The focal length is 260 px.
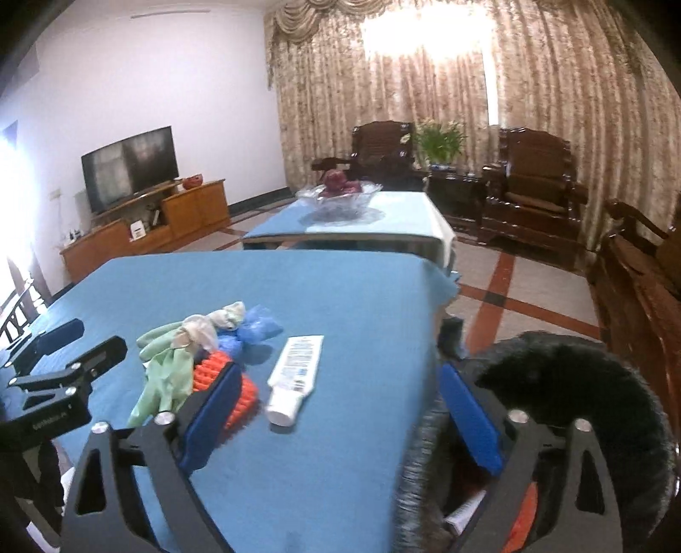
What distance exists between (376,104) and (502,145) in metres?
1.48

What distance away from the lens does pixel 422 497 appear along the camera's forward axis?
13.0 cm

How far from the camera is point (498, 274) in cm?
137.6

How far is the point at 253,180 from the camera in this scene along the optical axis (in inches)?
135.81

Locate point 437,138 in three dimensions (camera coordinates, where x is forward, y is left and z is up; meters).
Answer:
(1.769, -0.786, 1.231)

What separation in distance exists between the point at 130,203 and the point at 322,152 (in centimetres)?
252.8

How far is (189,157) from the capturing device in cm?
255.1

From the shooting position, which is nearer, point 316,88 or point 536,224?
point 536,224

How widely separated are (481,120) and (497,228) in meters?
1.22

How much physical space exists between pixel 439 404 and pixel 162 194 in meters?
3.25

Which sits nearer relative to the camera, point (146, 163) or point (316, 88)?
point (146, 163)

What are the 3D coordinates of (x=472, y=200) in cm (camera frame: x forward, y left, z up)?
(186.0, -107.5, 72.9)

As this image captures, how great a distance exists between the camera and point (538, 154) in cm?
155.1

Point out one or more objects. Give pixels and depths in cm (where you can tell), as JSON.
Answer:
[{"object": "black-lined trash bin", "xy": [566, 383]}, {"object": "blue crumpled bag", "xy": [256, 330], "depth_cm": 30.1}, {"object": "white tube", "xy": [298, 366], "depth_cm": 28.4}]

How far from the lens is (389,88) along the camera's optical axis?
2.21 m

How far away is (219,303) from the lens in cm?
43.3

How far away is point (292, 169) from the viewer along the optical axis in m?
3.73

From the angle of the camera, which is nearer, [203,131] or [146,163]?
[146,163]
